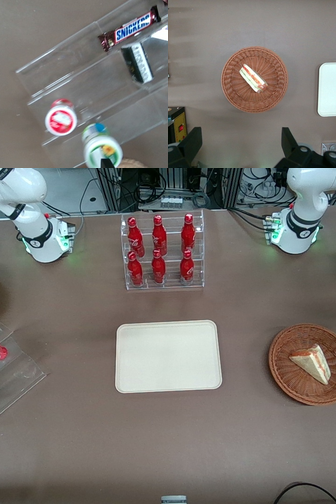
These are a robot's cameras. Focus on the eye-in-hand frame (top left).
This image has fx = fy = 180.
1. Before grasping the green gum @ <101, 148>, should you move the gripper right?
Yes
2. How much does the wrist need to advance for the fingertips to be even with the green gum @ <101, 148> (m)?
Around 0.116 meters forward.
